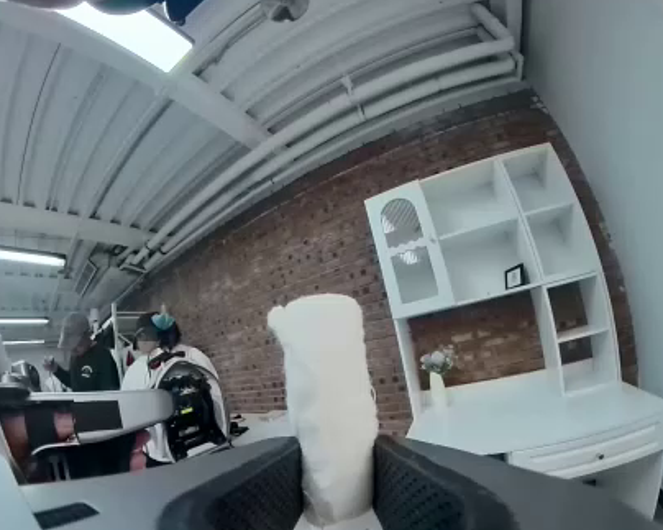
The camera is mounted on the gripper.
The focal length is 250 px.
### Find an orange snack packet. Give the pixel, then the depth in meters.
The camera can't see the orange snack packet from here.

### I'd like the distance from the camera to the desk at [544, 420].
~0.61 m

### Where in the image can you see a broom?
This image doesn't seem to have a broom in it.

